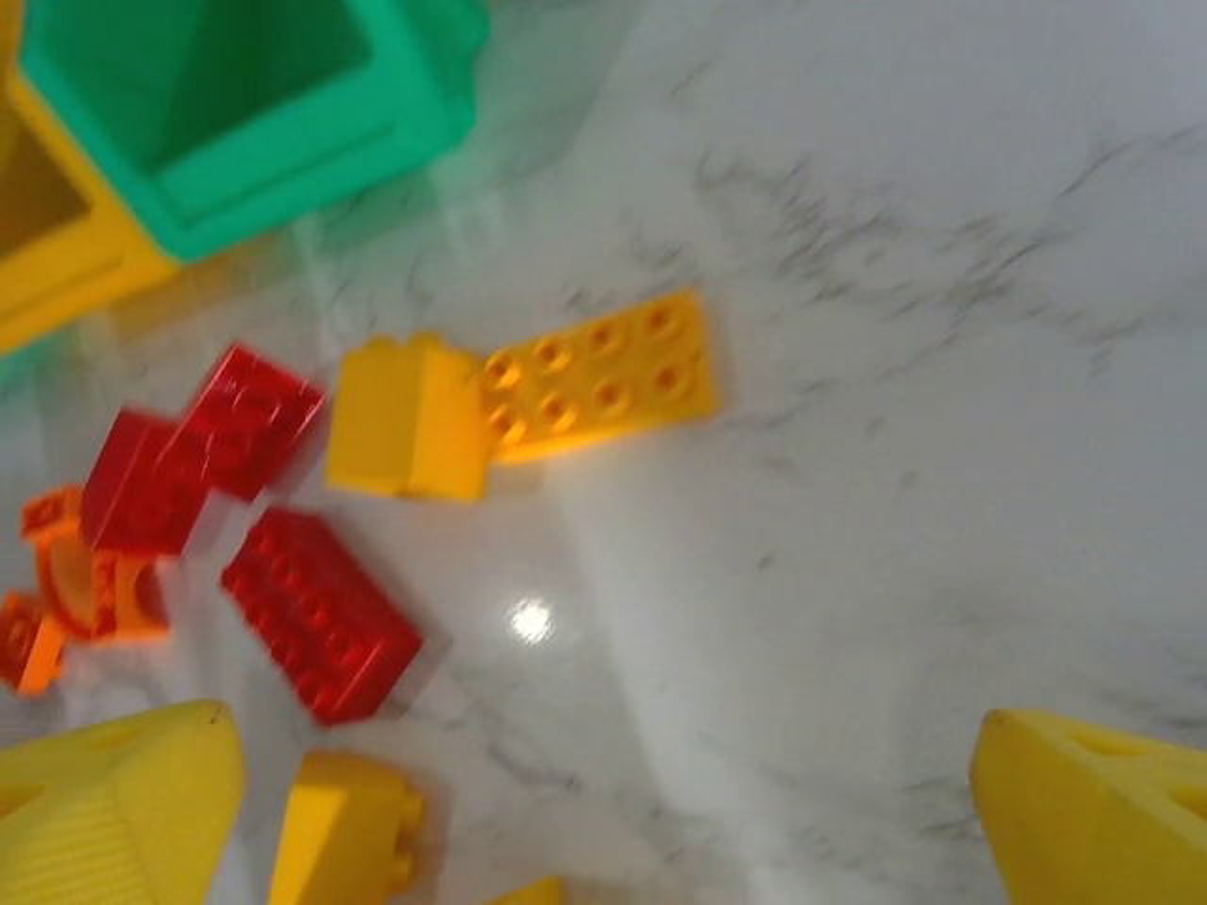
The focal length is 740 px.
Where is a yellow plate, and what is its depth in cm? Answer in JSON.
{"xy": [600, 379], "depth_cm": 19.3}
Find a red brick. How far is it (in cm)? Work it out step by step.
Position in the image: (323, 613)
Edges: (247, 533), (386, 697)
Size in the image = sqrt((386 - 247)^2 + (697 - 533)^2) = 215 px
Actual size ≈ 6.5 cm
Distance from the camera = focal length * actual size / size in the image = 740 * 6.5 / 215 = 22.4 cm
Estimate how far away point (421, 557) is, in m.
0.222
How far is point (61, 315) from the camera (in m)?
0.283
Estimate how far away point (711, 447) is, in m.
0.188
